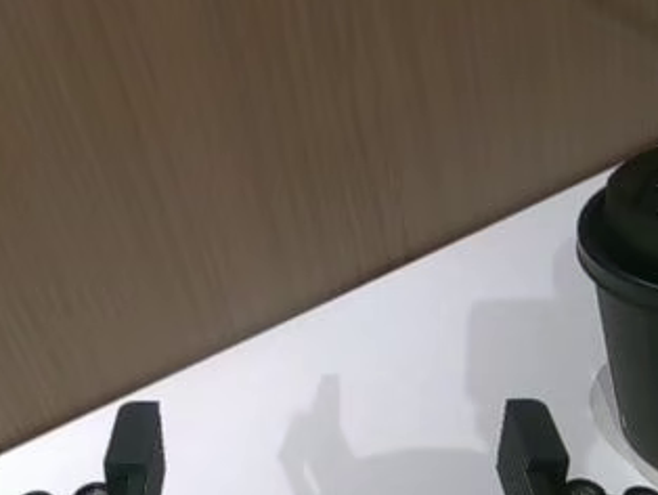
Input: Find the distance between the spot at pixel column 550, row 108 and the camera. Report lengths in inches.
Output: Approximately 18.3 inches.
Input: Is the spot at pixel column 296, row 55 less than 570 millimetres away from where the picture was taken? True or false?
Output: true
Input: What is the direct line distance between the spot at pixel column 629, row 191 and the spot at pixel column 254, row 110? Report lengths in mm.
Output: About 182 millimetres.
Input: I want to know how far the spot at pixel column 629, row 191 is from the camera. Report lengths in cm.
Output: I'd say 25.3 centimetres.
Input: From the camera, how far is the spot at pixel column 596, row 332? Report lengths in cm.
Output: The depth is 37.1 centimetres.
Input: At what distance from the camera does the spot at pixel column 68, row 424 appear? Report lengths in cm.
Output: Looks like 38.6 centimetres.
